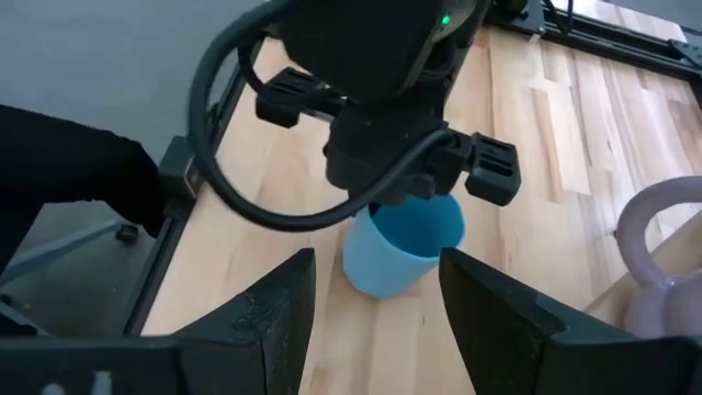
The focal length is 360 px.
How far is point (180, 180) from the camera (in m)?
0.32
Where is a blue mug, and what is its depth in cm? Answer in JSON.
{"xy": [408, 257], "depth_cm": 26.4}
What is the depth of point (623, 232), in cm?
21.6
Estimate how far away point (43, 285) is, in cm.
101.4
